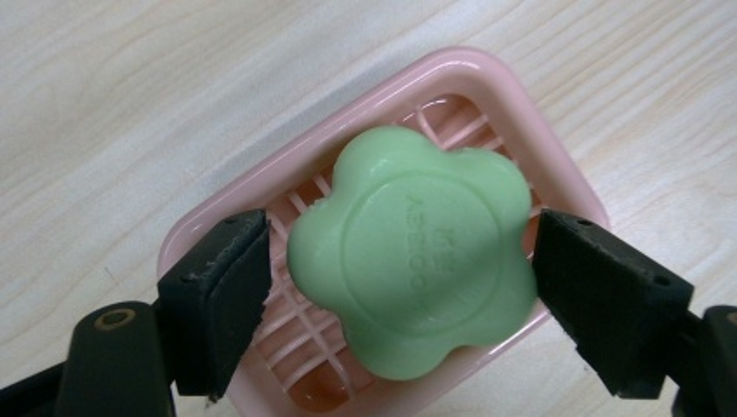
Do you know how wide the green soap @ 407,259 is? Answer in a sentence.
The real width of the green soap @ 407,259 is roughly 52 mm.
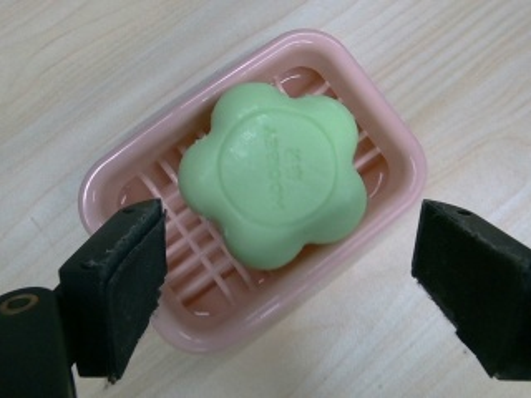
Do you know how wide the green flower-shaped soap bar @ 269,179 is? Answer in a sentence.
The real width of the green flower-shaped soap bar @ 269,179 is roughly 58 mm.
